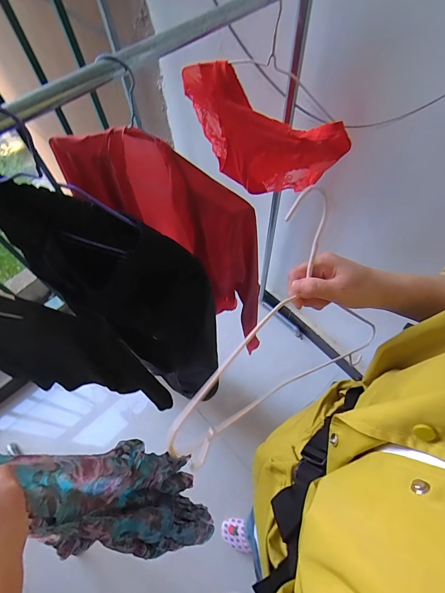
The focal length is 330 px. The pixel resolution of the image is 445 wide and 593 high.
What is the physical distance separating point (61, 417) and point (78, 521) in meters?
1.804

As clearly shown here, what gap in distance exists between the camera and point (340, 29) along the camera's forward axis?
35.1 cm

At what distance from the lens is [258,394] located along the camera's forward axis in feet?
4.092

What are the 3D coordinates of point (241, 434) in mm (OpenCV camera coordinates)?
(73, 523, 1241)

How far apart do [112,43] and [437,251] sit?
101.2 centimetres

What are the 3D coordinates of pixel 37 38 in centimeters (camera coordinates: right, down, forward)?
(-75.7, -105.9, 134.2)

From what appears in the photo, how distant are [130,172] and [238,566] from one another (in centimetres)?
122.9

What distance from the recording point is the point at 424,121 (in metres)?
0.487

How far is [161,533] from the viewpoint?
56.3cm

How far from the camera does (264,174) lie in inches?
30.88

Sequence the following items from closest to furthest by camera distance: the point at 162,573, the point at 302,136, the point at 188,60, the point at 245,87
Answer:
the point at 302,136 < the point at 245,87 < the point at 188,60 < the point at 162,573

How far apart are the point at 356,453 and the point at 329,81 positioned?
0.531 m

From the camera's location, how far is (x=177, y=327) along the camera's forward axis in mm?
739

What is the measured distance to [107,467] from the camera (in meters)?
0.423

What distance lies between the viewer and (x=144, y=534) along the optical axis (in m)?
0.510

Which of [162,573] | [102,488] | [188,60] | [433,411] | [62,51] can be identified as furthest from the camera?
[62,51]

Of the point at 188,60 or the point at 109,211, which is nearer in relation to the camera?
the point at 109,211

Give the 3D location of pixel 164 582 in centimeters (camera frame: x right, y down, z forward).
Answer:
(-18.1, 88.5, 101.2)

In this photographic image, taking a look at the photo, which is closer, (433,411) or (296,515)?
(433,411)

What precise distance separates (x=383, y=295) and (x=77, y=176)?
564 millimetres

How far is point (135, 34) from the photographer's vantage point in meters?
0.989

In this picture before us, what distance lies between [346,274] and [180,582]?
117.0 centimetres

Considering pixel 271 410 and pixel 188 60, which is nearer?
pixel 188 60
